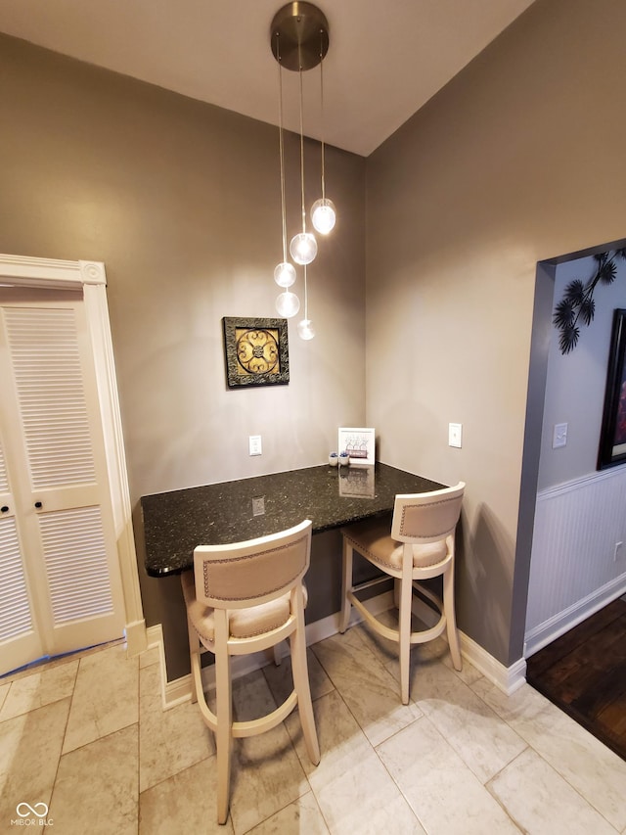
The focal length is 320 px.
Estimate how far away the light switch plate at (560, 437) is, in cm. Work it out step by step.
Edge pixels: (561, 423), (558, 448)
Actual size: about 13.9 cm
Size in the image = sqrt((561 - 558)^2 + (448 - 423)^2) = 25 px
Depth = focal length * actual size / size in the image = 320 * 13.9 / 25 = 177.9 cm
